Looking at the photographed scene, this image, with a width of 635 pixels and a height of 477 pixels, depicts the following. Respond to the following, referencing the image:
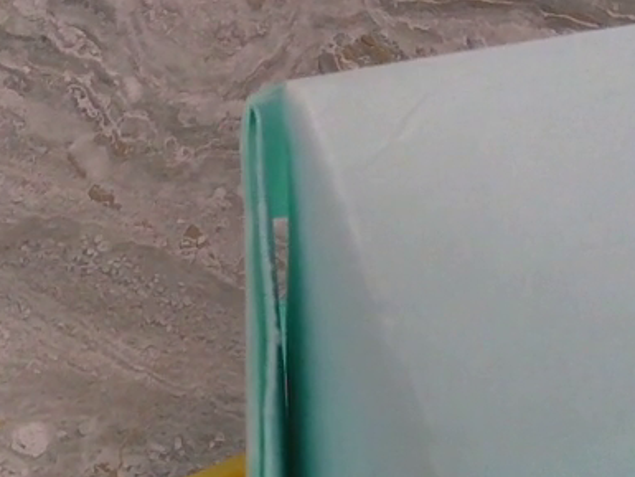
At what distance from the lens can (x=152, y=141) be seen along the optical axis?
23.7cm

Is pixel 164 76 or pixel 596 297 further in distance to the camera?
pixel 164 76

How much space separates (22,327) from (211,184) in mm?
83

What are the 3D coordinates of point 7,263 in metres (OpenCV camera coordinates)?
(-0.100, 0.008, 0.205)

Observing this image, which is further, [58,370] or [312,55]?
[312,55]

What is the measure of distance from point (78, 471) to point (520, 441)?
6.68 inches

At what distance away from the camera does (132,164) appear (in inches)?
9.09

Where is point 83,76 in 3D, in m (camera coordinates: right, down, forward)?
(-0.086, -0.059, 0.235)

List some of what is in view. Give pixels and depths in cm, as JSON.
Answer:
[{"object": "box", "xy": [551, 264], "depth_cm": 7.2}]

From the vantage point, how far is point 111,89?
9.34 inches

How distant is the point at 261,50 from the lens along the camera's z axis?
266 mm

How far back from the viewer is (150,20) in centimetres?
25.2

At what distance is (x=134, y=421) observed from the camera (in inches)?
8.04

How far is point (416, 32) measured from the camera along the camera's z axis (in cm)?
30.0

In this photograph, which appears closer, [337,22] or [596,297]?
[596,297]

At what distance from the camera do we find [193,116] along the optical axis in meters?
0.246

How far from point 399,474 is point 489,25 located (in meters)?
0.297
